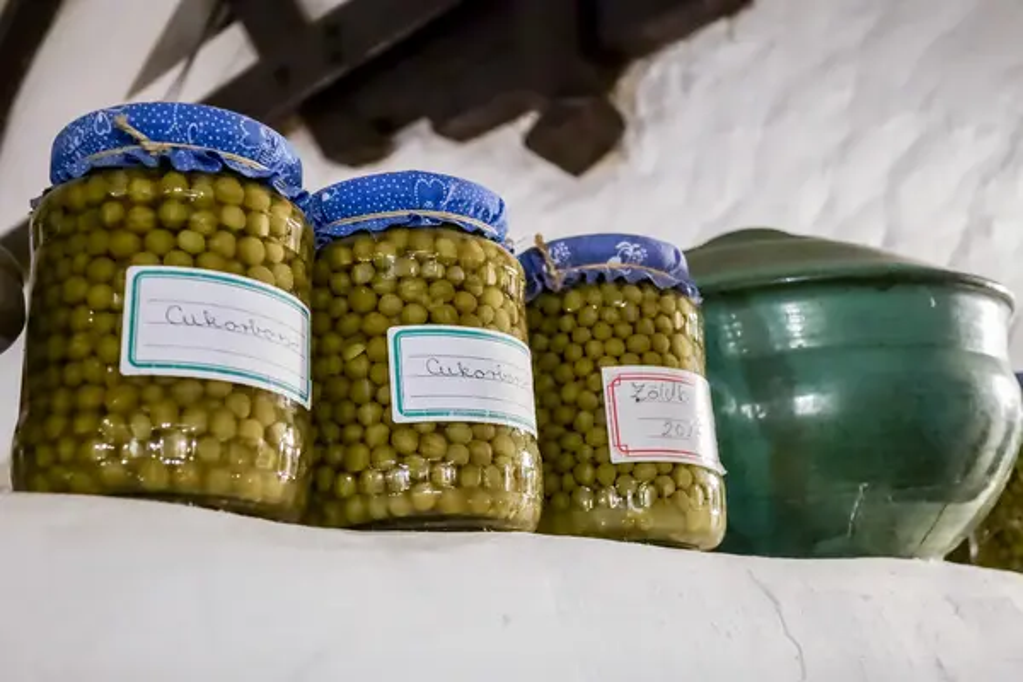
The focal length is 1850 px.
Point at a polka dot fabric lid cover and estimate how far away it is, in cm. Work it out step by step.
Pixel: (176, 144)
Edges: (57, 137), (295, 154)
Apparent size = sqrt((295 - 57)^2 + (154 - 137)^2) = 239 px
Real size ≈ 8.9 cm
Distance = focal length * real size / apparent size = 1850 * 8.9 / 239 = 68.9 cm
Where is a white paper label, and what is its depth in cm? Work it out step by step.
Pixel: (215, 329)
Edges: (125, 307), (309, 353)
Apparent size = sqrt((309 - 125)^2 + (353 - 307)^2) = 190 px
Real size ≈ 6.8 cm
Distance = focal length * real size / apparent size = 1850 * 6.8 / 190 = 66.2 cm
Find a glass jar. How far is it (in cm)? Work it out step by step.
Pixel: (171, 316)
Edges: (171, 104), (171, 500)
Apparent size = 500 - 104 = 396 px
Real size ≈ 14.2 cm
Distance = focal length * real size / apparent size = 1850 * 14.2 / 396 = 66.3 cm
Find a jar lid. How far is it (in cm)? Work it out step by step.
Pixel: (805, 263)
Edges: (686, 253), (1010, 294)
Apparent size = sqrt((1010 - 686)^2 + (294 - 253)^2) = 327 px
Real size ≈ 16.0 cm
Distance = focal length * real size / apparent size = 1850 * 16.0 / 327 = 90.5 cm
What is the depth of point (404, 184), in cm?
73.9
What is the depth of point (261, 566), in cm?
60.9
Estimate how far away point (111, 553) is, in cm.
58.9
